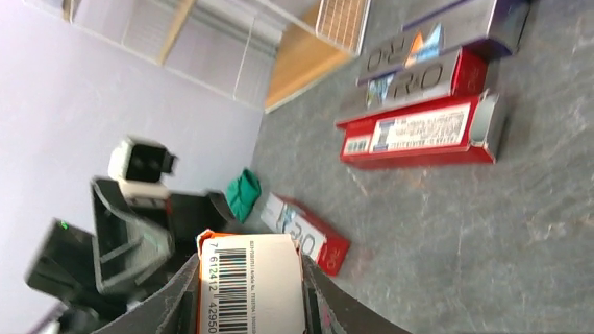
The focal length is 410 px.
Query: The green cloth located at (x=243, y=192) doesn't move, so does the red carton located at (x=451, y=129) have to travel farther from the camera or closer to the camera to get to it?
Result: farther
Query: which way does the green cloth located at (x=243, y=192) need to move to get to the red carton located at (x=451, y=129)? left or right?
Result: right
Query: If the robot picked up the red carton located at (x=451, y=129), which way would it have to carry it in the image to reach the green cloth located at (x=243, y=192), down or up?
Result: down
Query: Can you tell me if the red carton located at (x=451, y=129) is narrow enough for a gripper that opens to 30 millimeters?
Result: Nope
